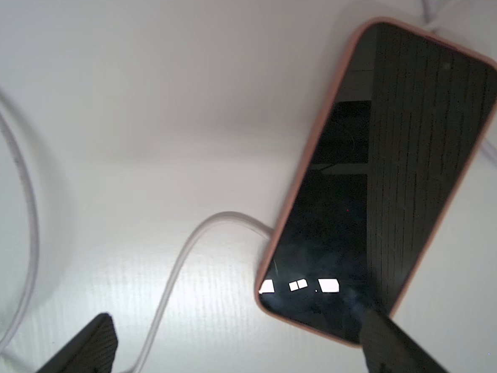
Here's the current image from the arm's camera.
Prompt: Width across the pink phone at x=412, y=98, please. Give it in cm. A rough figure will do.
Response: 8

